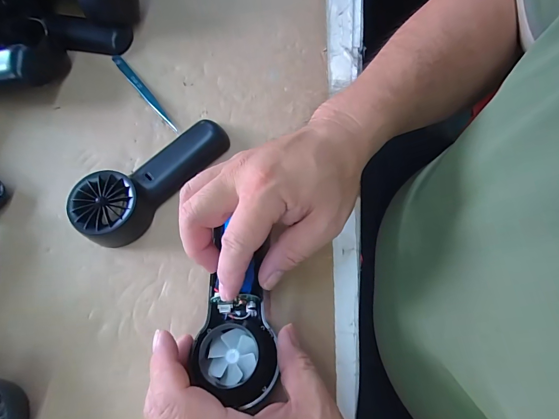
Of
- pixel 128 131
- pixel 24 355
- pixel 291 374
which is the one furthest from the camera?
pixel 128 131

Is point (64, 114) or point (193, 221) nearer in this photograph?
point (193, 221)

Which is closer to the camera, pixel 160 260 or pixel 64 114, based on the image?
pixel 160 260

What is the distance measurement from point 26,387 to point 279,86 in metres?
0.337

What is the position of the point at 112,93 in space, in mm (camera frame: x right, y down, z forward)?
(-172, -120, 343)

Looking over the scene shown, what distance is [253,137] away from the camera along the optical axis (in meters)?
0.325

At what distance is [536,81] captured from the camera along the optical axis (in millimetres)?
219

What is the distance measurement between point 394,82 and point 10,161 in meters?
0.355

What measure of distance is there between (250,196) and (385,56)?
167mm

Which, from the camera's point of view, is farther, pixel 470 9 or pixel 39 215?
pixel 39 215

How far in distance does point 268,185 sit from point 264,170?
0.034 ft

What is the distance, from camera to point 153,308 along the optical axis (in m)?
0.273

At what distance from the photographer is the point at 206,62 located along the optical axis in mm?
359

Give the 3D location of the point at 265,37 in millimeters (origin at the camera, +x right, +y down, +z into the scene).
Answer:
(-15, -190, 369)

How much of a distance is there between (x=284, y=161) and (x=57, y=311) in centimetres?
22.4

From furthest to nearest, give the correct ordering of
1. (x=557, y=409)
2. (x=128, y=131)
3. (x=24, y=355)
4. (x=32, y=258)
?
(x=128, y=131) → (x=32, y=258) → (x=24, y=355) → (x=557, y=409)

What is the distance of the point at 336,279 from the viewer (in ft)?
0.932

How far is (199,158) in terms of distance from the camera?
1.004 ft

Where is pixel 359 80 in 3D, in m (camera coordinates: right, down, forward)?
(0.064, -0.103, 0.265)

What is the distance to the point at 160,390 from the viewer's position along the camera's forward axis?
17.5cm

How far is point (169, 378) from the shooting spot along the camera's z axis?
17.9 cm

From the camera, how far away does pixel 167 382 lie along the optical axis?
0.177 metres

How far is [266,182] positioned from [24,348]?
237 millimetres
